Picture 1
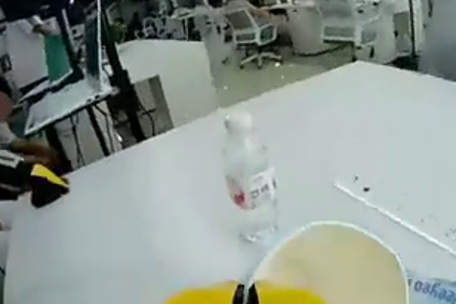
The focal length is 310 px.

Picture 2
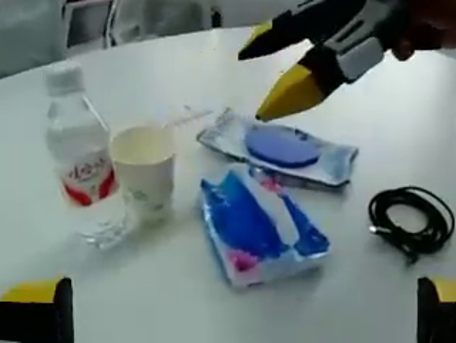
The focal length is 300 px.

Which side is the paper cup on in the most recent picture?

Left

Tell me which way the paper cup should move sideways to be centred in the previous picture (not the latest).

Left

